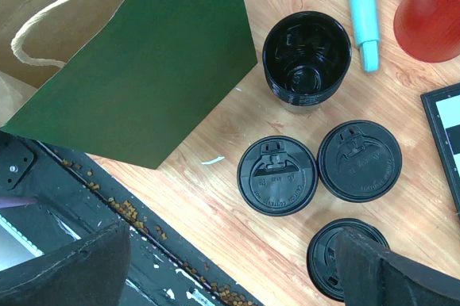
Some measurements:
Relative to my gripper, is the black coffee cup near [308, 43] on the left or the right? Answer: right
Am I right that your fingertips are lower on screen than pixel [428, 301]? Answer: no
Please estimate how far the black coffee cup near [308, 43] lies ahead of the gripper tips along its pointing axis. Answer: 11.7 in
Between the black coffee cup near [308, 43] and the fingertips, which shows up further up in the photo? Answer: the black coffee cup near [308, 43]
